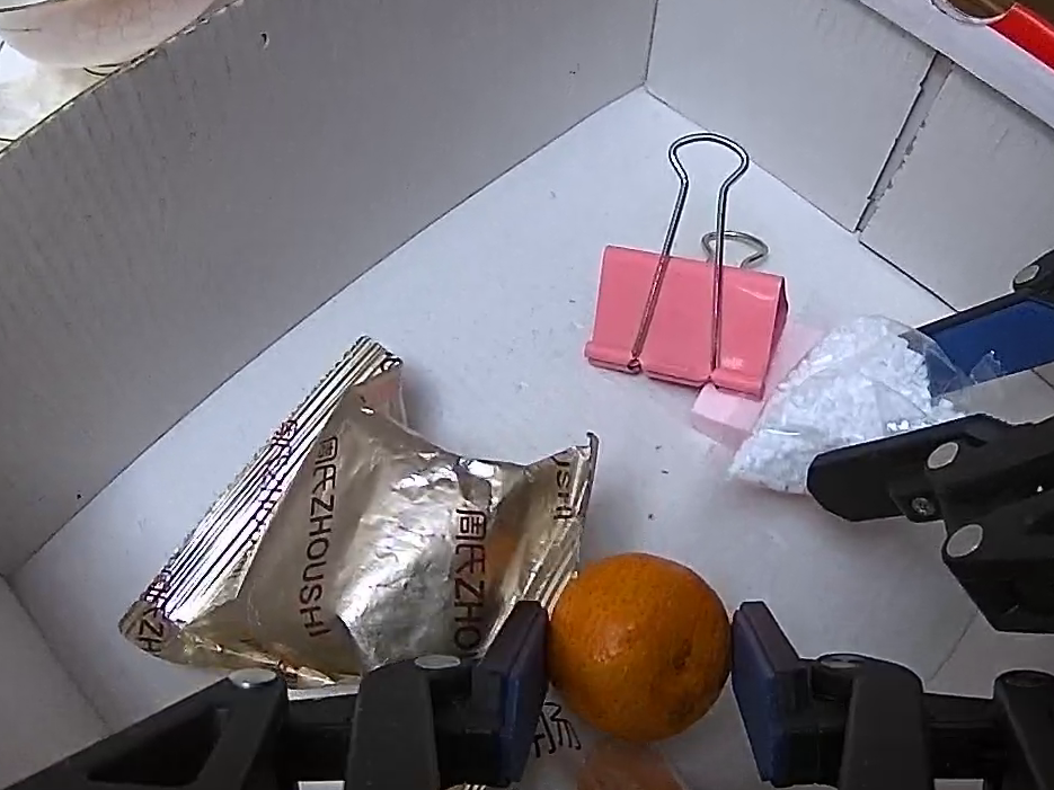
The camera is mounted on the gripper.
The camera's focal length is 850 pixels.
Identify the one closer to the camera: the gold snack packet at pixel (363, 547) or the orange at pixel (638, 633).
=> The orange.
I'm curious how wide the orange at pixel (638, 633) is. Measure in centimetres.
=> Approx. 3.2 centimetres.
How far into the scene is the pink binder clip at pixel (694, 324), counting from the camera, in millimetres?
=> Approx. 224 millimetres.
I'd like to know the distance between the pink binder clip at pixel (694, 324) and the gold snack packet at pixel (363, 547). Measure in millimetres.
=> Approx. 107 millimetres.
